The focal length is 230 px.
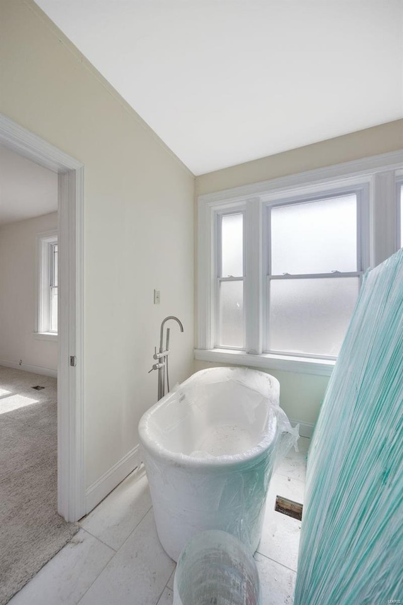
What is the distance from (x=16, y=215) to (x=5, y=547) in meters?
4.04

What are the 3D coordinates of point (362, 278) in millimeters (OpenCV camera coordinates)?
(1317, -198, 1876)

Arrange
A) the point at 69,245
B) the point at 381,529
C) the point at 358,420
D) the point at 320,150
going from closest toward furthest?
the point at 381,529 → the point at 358,420 → the point at 69,245 → the point at 320,150

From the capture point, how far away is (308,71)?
139 centimetres

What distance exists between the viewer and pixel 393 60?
1330 mm

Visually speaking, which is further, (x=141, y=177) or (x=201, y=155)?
(x=201, y=155)

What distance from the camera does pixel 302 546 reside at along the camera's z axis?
0.97 metres

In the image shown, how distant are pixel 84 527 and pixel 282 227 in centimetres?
262

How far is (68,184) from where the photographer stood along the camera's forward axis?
1.26 m

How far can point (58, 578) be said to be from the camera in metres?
1.00

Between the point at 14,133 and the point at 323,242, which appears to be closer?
the point at 14,133

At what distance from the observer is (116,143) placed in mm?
1512

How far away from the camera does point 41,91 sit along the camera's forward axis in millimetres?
1082

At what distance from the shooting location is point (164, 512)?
1.07 m

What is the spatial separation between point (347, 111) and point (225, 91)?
923 millimetres

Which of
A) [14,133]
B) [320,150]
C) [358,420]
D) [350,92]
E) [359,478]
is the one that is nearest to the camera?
[359,478]

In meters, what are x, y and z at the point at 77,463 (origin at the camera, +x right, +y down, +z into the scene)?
(-0.67, 0.88, 1.25)

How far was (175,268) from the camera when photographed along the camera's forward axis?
2.18 meters

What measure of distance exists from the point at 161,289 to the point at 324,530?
1.67m

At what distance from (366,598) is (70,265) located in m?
1.52

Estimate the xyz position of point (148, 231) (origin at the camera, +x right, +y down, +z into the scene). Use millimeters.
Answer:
(-420, -560, 1812)

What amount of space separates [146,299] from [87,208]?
0.74 meters

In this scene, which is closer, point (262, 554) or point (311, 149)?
point (262, 554)
